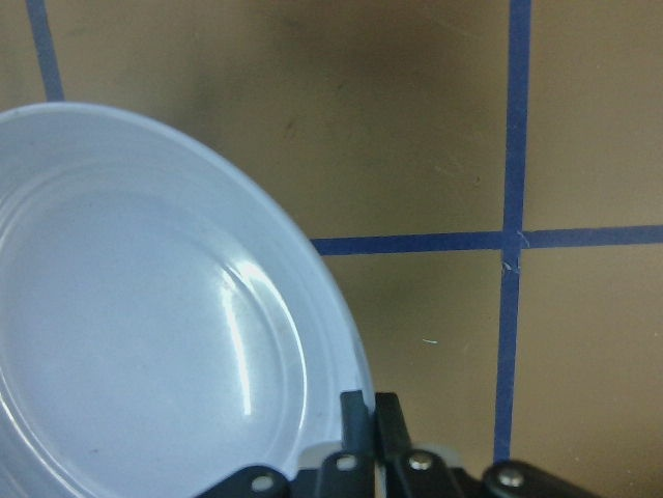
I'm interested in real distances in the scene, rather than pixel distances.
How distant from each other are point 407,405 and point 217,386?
0.14 m

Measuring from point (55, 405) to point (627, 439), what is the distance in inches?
12.09

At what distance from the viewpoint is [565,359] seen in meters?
0.27

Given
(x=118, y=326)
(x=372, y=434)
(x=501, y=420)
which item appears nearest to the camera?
(x=372, y=434)

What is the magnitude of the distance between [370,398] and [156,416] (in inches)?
3.89

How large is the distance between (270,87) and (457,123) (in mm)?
96

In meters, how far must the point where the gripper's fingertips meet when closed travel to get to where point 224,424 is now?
0.07

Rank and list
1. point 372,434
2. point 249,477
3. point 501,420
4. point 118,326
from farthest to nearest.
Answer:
point 501,420 → point 118,326 → point 372,434 → point 249,477

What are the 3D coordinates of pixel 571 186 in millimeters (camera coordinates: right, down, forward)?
(121, -32, 246)

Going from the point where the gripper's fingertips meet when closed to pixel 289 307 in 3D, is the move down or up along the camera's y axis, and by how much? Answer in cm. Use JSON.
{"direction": "up", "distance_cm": 3.6}

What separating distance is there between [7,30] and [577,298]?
13.13 inches

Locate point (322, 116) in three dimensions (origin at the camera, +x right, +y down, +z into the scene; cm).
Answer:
(-0.6, -6.8, 24.7)

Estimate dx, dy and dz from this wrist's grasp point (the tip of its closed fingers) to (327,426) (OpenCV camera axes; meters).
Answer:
(-0.014, 0.007, 0.015)

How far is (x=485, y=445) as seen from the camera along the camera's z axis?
29.5 centimetres

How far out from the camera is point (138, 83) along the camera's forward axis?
0.819 ft

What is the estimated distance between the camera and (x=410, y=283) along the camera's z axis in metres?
0.27

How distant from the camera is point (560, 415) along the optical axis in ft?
0.93

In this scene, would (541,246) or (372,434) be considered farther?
(541,246)

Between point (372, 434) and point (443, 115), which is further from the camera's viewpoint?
point (443, 115)

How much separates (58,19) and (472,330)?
0.28 m

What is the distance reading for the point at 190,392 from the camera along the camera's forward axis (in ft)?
0.63

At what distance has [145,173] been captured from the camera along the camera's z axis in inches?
6.57

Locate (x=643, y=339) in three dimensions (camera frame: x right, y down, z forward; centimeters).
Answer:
(17.2, 5.0, 26.7)

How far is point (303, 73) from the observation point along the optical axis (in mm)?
241

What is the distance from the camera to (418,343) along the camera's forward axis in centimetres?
27.9

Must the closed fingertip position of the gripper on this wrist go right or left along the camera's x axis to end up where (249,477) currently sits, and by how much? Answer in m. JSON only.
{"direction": "left", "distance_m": 0.030}

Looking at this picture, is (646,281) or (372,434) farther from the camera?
(646,281)
